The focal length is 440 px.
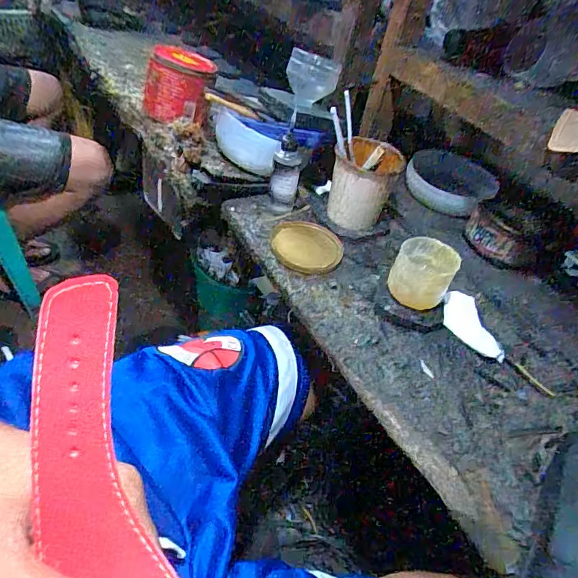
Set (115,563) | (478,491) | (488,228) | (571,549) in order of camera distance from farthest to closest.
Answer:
(488,228)
(478,491)
(571,549)
(115,563)

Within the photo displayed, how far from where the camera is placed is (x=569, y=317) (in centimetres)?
53.7

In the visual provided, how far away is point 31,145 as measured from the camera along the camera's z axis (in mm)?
846

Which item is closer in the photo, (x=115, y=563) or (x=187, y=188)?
(x=115, y=563)

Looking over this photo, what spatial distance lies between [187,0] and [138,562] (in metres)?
1.169

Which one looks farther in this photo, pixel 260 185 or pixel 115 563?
pixel 260 185

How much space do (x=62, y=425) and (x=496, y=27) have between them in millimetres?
597

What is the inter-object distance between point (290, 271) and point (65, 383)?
39.4cm

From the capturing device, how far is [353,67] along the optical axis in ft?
1.980

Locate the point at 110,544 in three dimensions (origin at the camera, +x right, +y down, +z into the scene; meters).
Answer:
(-0.070, 0.099, 0.170)

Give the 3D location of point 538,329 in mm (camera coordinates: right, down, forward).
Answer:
(299, 48, 523)

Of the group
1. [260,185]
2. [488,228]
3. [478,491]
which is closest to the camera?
[478,491]

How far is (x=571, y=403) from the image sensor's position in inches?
18.08

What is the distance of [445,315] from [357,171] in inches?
8.36

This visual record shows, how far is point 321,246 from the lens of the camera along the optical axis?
58.3 centimetres

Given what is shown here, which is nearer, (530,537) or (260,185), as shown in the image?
(530,537)

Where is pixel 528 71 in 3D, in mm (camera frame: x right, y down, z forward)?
(278, -252, 507)

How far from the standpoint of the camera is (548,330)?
523 millimetres

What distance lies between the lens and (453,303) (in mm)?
543

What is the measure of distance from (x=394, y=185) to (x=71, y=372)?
58.5 centimetres

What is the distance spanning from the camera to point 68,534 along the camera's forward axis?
16.9 centimetres

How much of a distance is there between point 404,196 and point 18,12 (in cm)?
112.8

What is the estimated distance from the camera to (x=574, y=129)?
43.5 cm
